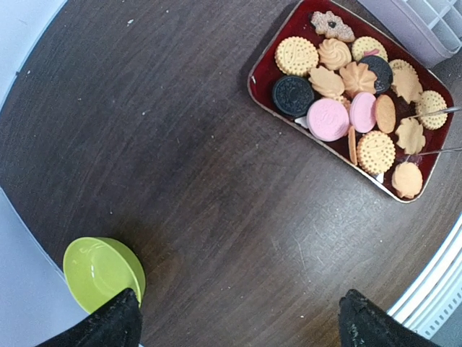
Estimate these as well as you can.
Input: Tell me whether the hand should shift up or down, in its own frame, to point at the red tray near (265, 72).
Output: For pointing at the red tray near (265, 72), the required vertical shift in gripper coordinates is up.
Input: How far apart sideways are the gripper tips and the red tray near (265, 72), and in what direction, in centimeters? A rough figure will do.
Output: From here, 3 cm to the right.
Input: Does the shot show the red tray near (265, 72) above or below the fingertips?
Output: In the shot, the red tray near (265, 72) is above the fingertips.
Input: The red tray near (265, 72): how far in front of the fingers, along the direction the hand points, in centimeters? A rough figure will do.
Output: About 21 cm, forward only.
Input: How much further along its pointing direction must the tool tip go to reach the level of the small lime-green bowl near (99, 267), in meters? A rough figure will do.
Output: That'd be 0.14 m.
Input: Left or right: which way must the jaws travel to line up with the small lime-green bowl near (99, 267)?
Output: Easy: left.
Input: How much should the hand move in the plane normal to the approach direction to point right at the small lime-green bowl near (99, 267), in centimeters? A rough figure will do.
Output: You'd move 18 cm to the left and 13 cm down.
